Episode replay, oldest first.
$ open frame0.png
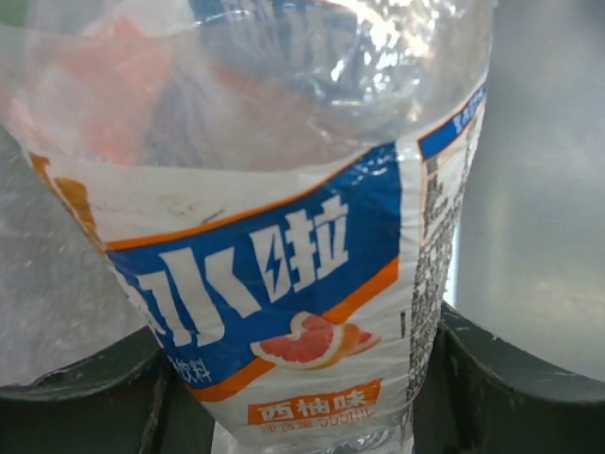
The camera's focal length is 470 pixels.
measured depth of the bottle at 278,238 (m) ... 0.06
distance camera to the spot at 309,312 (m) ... 0.07
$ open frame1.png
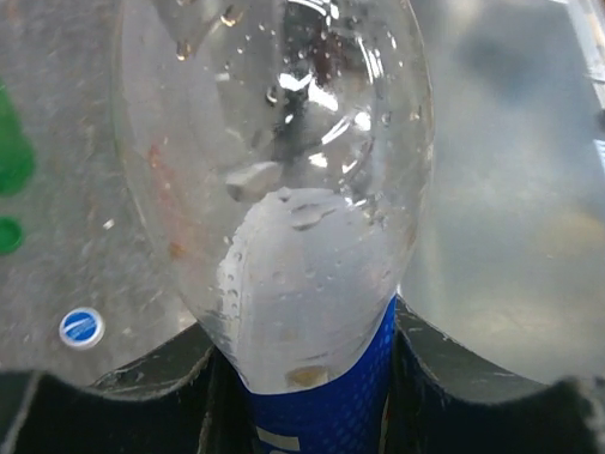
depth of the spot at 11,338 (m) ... 0.37
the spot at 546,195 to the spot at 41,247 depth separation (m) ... 0.18
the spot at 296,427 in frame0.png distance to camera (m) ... 0.09
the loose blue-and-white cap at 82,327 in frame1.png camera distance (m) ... 0.37
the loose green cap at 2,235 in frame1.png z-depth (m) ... 0.40
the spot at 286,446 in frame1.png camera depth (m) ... 0.09
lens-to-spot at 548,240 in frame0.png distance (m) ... 0.45
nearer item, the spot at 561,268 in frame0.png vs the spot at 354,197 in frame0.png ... spot at 354,197 in frame0.png
